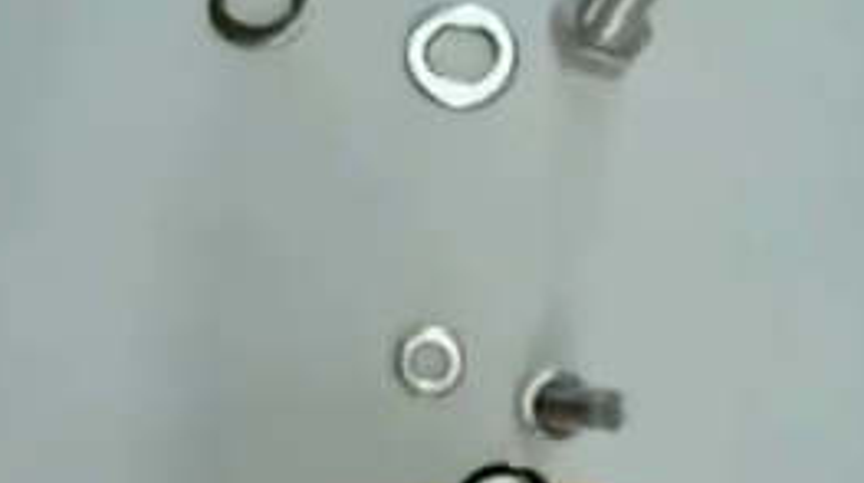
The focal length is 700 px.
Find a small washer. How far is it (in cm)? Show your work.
Pixel: (468, 14)
Endpoints: (425, 18), (497, 90)
Size in the image = sqrt((497 - 425)^2 + (90 - 18)^2) = 102 px
True size ≈ 3.3 cm
Depth = focal length * true size / size in the image = 700 * 3.3 / 102 = 22.6 cm
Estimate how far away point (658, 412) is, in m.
0.197
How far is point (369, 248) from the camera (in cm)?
19.9
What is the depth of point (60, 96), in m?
0.199
